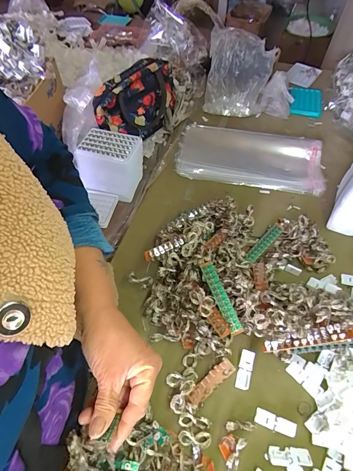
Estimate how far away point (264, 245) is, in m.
0.580
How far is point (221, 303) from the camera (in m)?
0.495
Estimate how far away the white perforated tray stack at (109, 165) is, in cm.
70.2
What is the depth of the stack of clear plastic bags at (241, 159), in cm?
72.4
